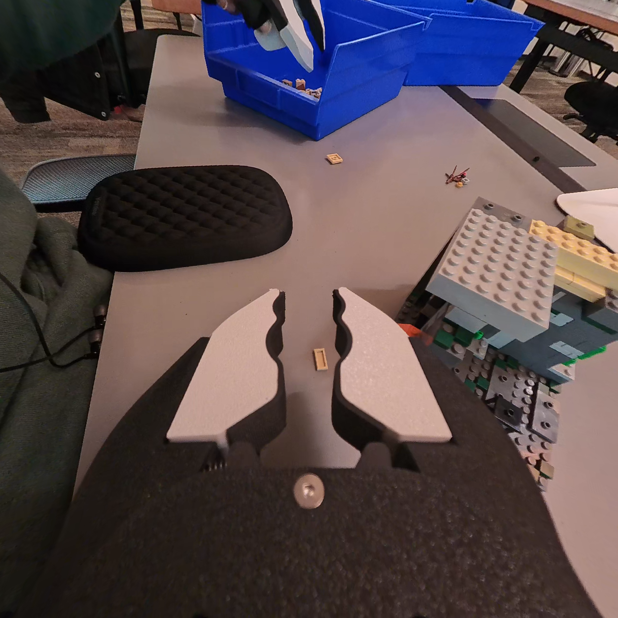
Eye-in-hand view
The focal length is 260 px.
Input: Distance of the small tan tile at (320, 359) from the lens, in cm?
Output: About 19cm
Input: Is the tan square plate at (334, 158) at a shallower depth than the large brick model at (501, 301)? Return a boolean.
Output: False
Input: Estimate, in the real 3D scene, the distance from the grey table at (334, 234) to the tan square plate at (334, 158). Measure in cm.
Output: About 14cm
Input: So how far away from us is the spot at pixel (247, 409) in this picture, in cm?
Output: About 7cm
